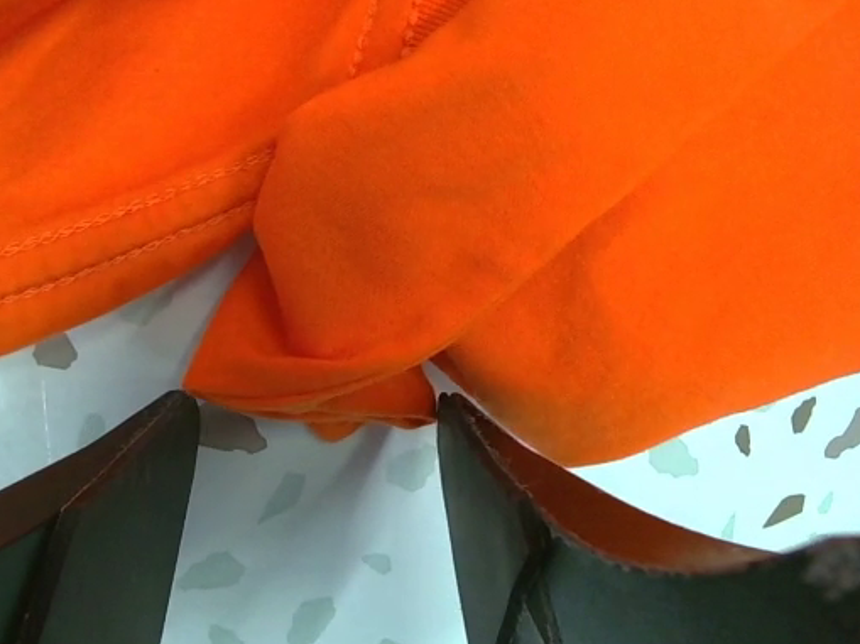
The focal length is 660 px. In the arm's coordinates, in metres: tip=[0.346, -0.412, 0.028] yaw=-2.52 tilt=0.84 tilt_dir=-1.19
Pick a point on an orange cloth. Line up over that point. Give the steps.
Orange cloth: at (541, 139)
Going straight down, the gripper lands at: (315, 404)
Gap right in the picture ≈ 0.029 m
Gap up in the picture ≈ 0.052 m
Picture right, in the arm's axes = (cos(yaw), sin(yaw)) = (cos(-2.52), sin(-2.52)) = (-0.813, -0.582)
Picture up, in the arm's axes = (-sin(yaw), cos(yaw)) = (0.582, -0.813)
Move = gap right × picture right + gap up × picture up = 0.029 × (-0.813, -0.582) + 0.052 × (0.582, -0.813) = (0.007, -0.059) m
New position = tip + move = (0.346, -0.412) + (0.007, -0.059) = (0.353, -0.471) m
Distance to move = √(0.007² + (-0.059)²) = 0.059 m
Lined up before the move (within 0.02 m)? 0.059 ≥ 0.02, so no
